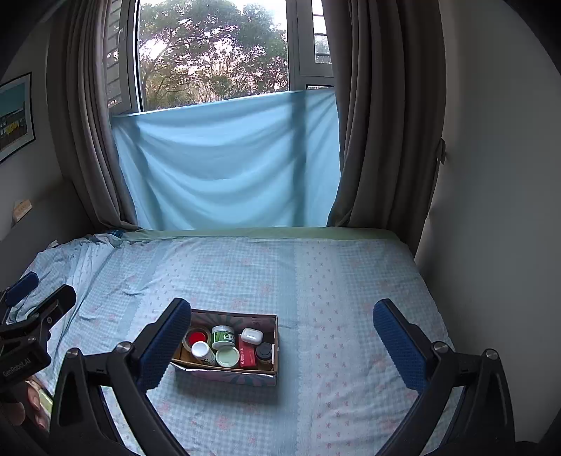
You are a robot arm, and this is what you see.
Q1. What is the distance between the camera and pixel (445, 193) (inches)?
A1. Around 28.8 in

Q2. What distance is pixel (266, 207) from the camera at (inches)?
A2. Around 47.7 in

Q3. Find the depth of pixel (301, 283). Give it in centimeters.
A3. Around 76.4 cm

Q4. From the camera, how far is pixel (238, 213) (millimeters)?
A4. Around 1237 mm

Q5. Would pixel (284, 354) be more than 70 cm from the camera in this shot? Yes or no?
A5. No

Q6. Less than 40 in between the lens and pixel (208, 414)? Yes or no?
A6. Yes

